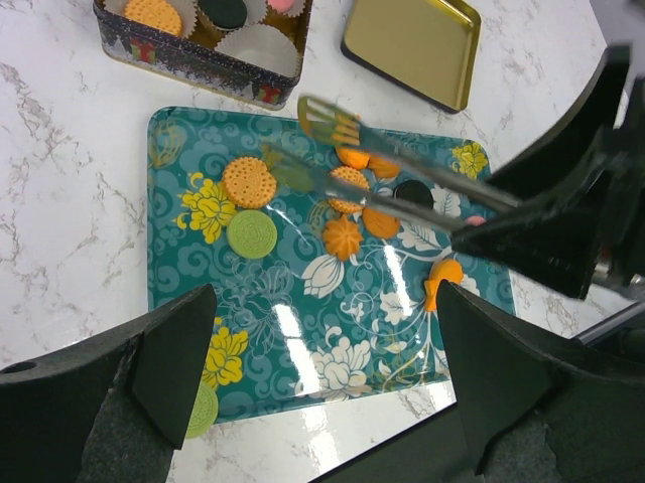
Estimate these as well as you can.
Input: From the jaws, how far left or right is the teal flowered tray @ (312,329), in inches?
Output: 0.5 inches left
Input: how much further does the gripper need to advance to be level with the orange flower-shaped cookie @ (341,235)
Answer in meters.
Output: roughly 0.167 meters
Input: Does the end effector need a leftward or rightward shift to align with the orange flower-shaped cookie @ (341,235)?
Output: right
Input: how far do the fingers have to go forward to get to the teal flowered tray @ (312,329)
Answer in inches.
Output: roughly 3.5 inches
